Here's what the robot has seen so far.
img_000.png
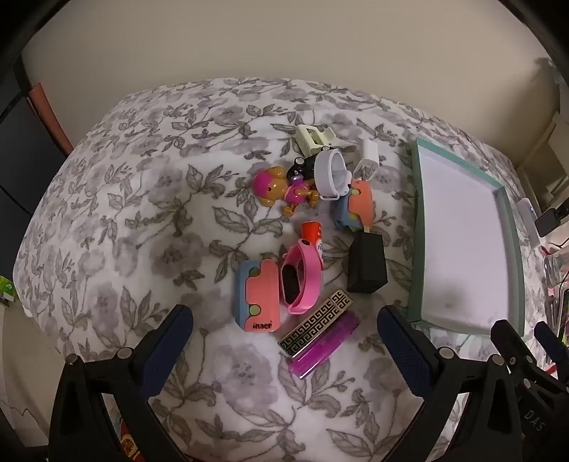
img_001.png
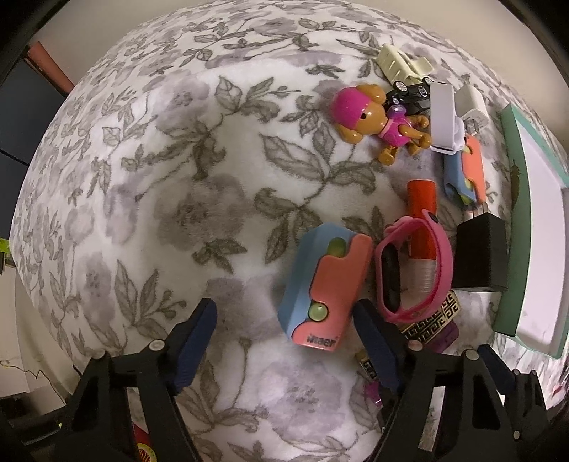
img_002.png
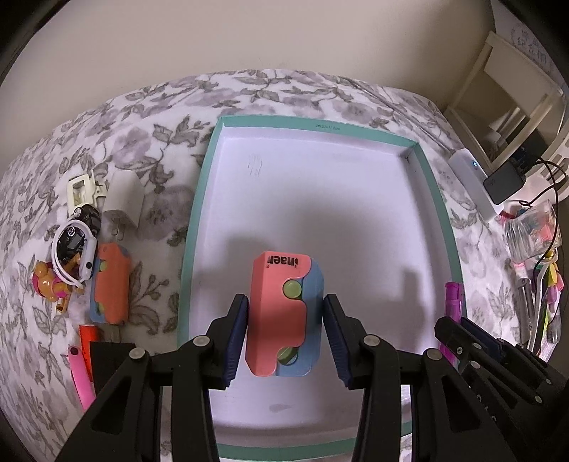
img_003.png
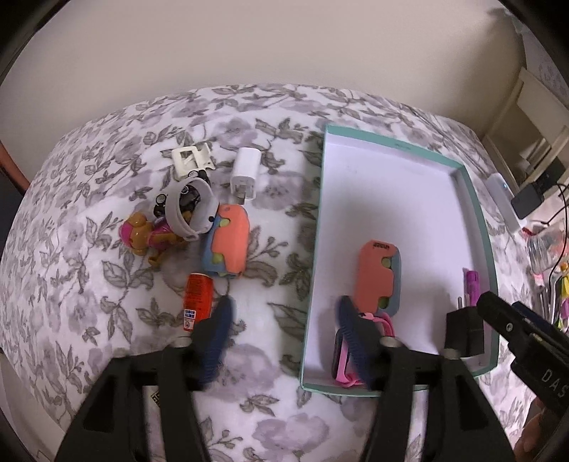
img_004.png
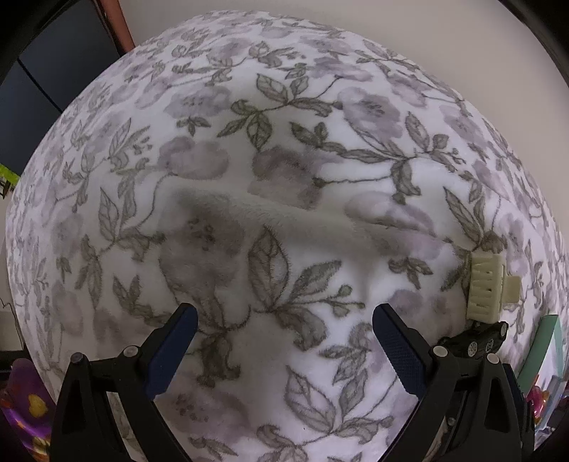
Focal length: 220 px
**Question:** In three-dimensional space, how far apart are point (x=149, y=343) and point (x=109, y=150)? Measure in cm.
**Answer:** 21.2 centimetres.

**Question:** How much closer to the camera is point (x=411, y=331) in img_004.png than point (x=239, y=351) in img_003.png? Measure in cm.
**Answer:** 9.4 centimetres.

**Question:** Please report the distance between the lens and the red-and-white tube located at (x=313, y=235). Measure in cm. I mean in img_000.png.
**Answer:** 21.8 centimetres.

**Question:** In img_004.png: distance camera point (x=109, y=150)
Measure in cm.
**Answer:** 16.1 centimetres.

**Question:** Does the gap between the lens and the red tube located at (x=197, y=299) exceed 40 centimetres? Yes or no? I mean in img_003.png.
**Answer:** No.

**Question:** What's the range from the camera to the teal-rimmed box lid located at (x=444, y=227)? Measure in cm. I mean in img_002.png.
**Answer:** 17.5 centimetres.

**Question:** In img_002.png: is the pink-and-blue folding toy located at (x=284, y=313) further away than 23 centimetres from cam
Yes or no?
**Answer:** No.

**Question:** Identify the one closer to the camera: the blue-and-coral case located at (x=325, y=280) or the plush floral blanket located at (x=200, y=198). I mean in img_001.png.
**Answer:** The blue-and-coral case.

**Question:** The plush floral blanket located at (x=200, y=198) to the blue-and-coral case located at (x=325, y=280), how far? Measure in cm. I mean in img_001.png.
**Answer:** 10.4 centimetres.

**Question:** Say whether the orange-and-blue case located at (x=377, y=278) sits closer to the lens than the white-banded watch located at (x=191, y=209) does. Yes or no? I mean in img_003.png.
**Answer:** Yes.

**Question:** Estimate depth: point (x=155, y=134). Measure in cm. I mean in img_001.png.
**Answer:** 16.2 centimetres.

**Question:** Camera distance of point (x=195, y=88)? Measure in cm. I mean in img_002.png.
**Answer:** 26.0 centimetres.

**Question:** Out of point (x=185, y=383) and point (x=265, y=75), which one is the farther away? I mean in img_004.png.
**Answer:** Point (x=265, y=75).

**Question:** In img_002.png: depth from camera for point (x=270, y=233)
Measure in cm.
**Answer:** 18.0 centimetres.

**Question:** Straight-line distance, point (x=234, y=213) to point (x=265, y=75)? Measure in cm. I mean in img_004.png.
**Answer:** 16.2 centimetres.

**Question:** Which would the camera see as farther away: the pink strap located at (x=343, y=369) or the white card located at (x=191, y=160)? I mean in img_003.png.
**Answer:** The white card.

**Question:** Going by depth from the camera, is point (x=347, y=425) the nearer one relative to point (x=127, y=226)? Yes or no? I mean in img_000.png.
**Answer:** Yes.

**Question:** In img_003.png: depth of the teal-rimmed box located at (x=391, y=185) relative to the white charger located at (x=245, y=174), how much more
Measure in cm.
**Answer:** 4.2 centimetres.

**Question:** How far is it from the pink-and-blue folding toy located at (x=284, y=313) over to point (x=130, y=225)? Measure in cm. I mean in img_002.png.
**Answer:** 16.5 centimetres.

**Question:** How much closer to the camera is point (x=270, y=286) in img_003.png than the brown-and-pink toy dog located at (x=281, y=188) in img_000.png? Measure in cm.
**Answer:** 4.1 centimetres.

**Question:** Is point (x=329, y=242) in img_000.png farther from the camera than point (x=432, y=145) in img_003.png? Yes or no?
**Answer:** No.

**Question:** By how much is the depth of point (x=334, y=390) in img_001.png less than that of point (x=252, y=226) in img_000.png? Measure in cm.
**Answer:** 12.7 centimetres.

